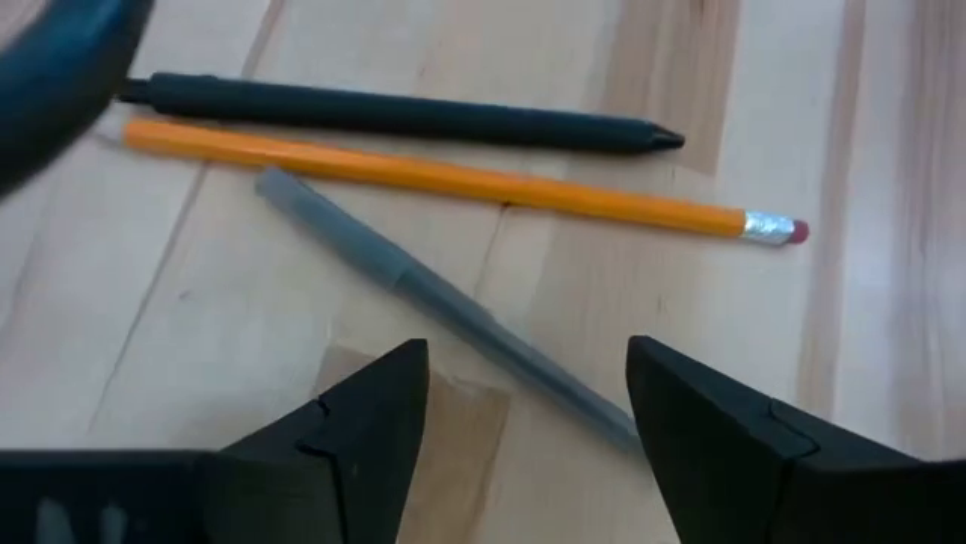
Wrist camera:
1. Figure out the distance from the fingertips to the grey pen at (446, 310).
Straight-line range from the fingertips to the grey pen at (446, 310): 2.6 cm.
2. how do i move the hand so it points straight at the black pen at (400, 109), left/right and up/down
The gripper is lined up with the black pen at (400, 109) once it moves 3.2 cm to the left and 5.3 cm up.
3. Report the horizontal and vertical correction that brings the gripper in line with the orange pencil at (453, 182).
Getting the TCP in line with the orange pencil at (453, 182) takes 1.9 cm to the left and 3.5 cm up.
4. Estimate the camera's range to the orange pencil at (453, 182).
In this image, the depth of the orange pencil at (453, 182) is roughly 12.6 cm.
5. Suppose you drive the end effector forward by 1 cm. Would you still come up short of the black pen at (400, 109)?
yes
